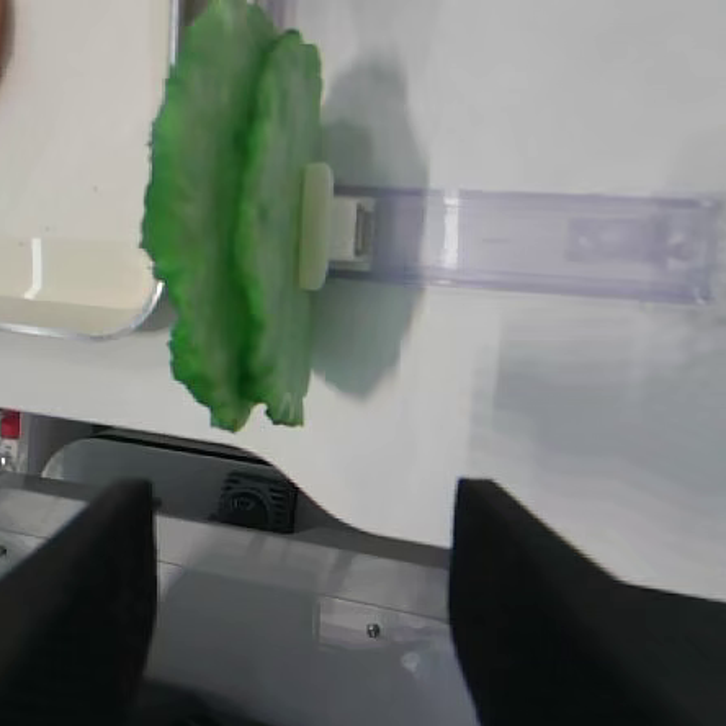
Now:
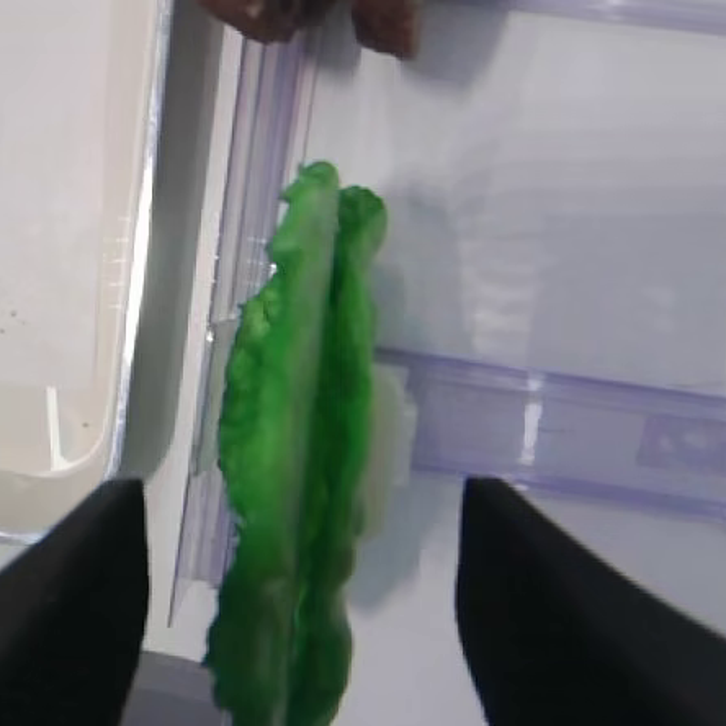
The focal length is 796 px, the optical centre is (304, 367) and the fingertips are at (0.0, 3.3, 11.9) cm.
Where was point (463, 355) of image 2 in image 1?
[418, 186]
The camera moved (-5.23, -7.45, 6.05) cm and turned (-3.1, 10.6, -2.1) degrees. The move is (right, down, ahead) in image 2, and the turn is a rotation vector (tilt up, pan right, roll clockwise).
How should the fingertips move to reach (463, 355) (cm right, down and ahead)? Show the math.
Same point in image 1: (418, 186)
Lens distortion: small
With the camera's turn undone = (418, 186) rotated by (3.1, -10.6, 2.1) degrees = (278, 144)
Shift in y = 144 - 355 = -211 px
Pixels from centre = 144 - 367 = -223 px
Depth = (focal length · move down - pixels from centre · move ahead) / shift = (796 · (-7.45) - (-223) · 6.05) / (-211) = (-5930.2 - (-1349.15)) / (-211) = -4581.05 / (-211) = 21.7 cm
Right of the camera = (x - centre x) · depth / focal length = (463 - 304) · 21.7 / 796 = 4.3 cm
Down from the camera = (y - centre y) · depth / focal length = (355 - 367) · 21.7 / 796 = -0.3 cm
Offset = (right, down, depth) - fingertips = (4.3, -0.3, 21.7) - (0.0, 3.3, 11.9) = (4.3, -3.6, 9.8) cm
Between the fingers? no
